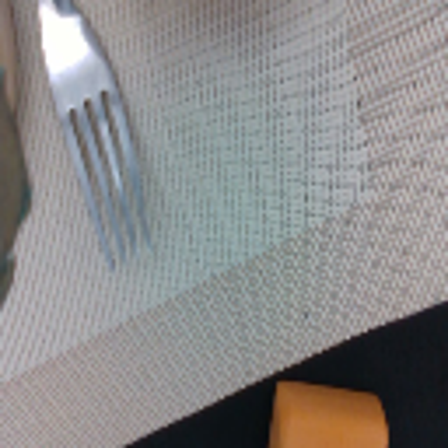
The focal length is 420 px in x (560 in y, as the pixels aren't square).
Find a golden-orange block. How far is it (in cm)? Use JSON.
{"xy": [327, 418], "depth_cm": 17.8}
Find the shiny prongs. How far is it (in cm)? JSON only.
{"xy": [96, 148], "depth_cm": 18.6}
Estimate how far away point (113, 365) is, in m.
0.20
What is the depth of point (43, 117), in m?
0.19
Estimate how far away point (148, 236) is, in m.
0.19
